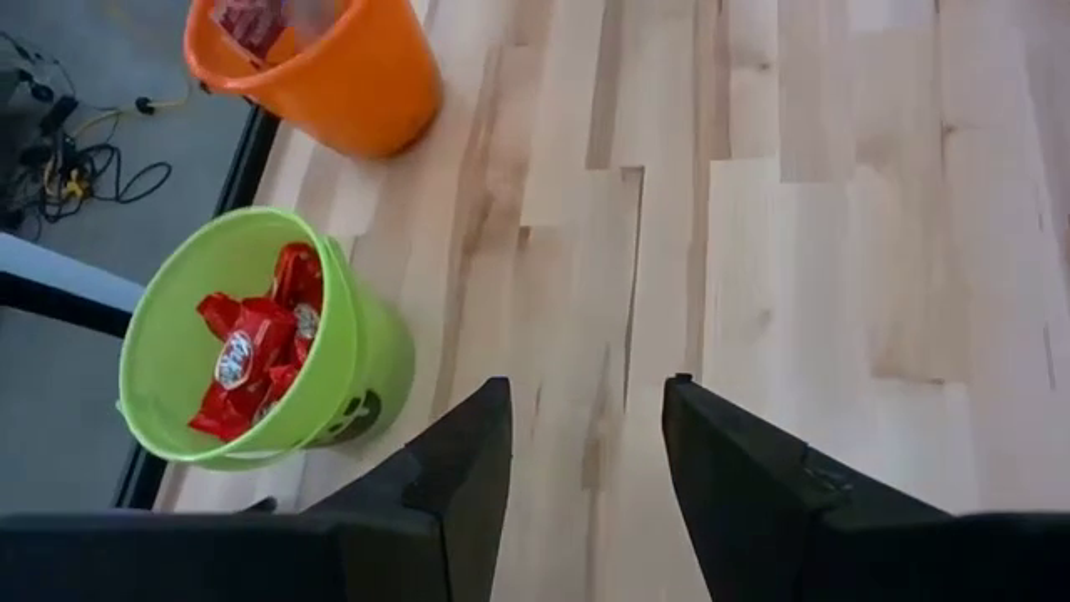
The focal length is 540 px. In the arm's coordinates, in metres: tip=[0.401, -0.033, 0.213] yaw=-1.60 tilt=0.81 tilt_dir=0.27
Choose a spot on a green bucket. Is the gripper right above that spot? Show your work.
Green bucket: at (343, 400)
Going straight down, the gripper lands at: (677, 492)
Error right in the picture ≈ -0.166 m
Error up in the picture ≈ 0.045 m
Picture right, in the arm's axes = (cos(yaw), sin(yaw)) = (cos(-1.60), sin(-1.60)) = (-0.029, -1.000)
Picture up, in the arm's axes = (-sin(yaw), cos(yaw)) = (1.000, -0.029)
Move = error right × picture right + error up × picture up = -0.166 × (-0.029, -1.000) + 0.045 × (1.000, -0.029) = (0.050, 0.165) m
Target = tip + move = (0.401, -0.033) + (0.050, 0.165) = (0.451, 0.132) m
Length of the move = √(0.050² + 0.165²) = 0.172 m
Lined up (within 0.02 m)? 0.172 ≥ 0.02, so no
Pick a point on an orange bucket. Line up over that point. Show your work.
Orange bucket: at (355, 89)
Going straight down, the gripper lands at: (677, 492)
Error right in the picture ≈ -0.181 m
Error up in the picture ≈ 0.257 m
Picture right, in the arm's axes = (cos(yaw), sin(yaw)) = (cos(-1.60), sin(-1.60)) = (-0.029, -1.000)
Picture up, in the arm's axes = (-sin(yaw), cos(yaw)) = (1.000, -0.029)
Move = error right × picture right + error up × picture up = -0.181 × (-0.029, -1.000) + 0.257 × (1.000, -0.029) = (0.262, 0.174) m
Target = tip + move = (0.401, -0.033) + (0.262, 0.174) = (0.663, 0.141) m
Length of the move = √(0.262² + 0.174²) = 0.315 m
Lined up before moving (within 0.02 m)? 0.315 ≥ 0.02, so no
